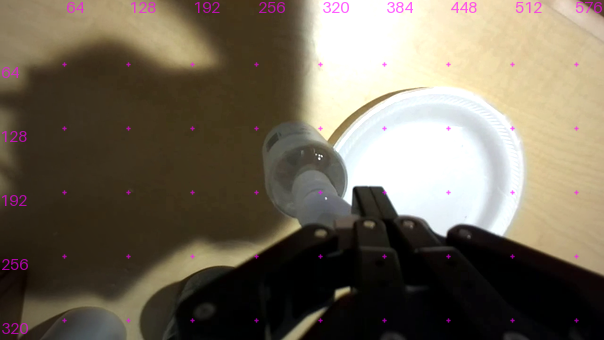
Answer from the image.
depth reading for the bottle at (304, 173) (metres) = 0.227
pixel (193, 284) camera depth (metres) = 0.336
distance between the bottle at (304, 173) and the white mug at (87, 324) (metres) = 0.266
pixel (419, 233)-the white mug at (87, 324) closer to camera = pixel (419, 233)
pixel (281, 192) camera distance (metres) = 0.234
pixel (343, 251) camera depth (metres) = 0.122
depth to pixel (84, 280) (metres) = 0.335
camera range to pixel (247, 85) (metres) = 0.305
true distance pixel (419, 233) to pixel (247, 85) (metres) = 0.225
